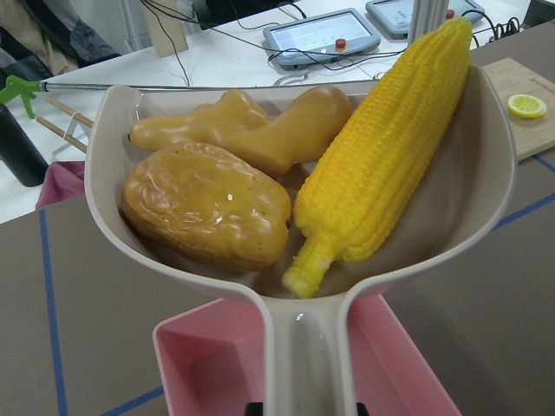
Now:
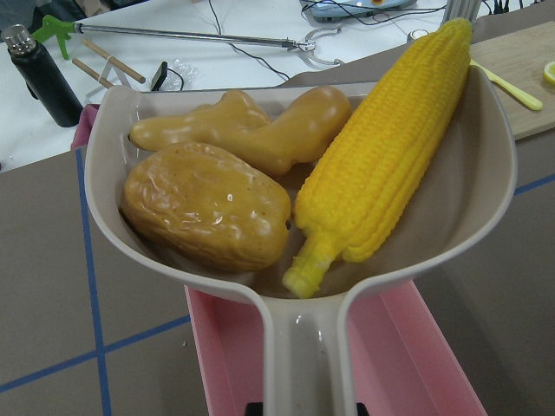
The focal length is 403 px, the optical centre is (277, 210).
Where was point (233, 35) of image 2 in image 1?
[202, 86]
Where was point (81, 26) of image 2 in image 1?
[46, 85]
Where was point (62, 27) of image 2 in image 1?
[27, 86]
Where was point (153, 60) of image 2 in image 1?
hidden
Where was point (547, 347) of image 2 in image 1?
[553, 388]
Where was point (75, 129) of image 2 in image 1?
[40, 188]
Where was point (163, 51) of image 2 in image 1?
hidden
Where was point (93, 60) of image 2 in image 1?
[58, 117]
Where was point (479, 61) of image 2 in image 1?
hidden
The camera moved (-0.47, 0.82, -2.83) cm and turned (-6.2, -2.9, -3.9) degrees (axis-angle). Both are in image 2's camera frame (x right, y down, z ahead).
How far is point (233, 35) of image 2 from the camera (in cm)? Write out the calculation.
In image 1: (202, 86)
Lens distortion: small
With the camera's turn undone = (202, 86) rotated by (6.2, 2.9, 3.9) degrees = (231, 33)
Disparity in x = 231 - 233 = -2 px, too small to triangulate
Estimated depth ≈ 111.3 cm
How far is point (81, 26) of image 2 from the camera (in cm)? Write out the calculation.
In image 1: (46, 85)
Lens distortion: small
With the camera's turn undone = (46, 85) rotated by (6.2, 2.9, 3.9) degrees = (74, 24)
Disparity in x = 74 - 81 = -7 px, too small to triangulate
Estimated depth ≈ 118.8 cm
